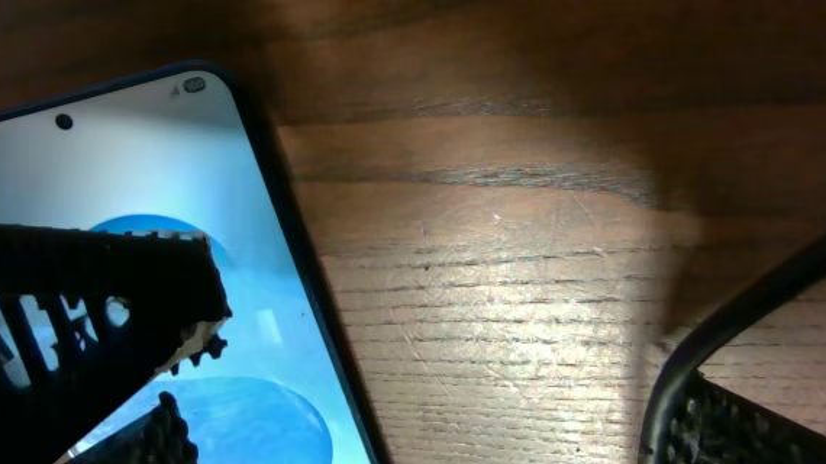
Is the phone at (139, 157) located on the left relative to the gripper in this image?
Yes.
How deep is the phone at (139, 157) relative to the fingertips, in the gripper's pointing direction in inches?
About 1.9 in.
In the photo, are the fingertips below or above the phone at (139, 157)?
Below.
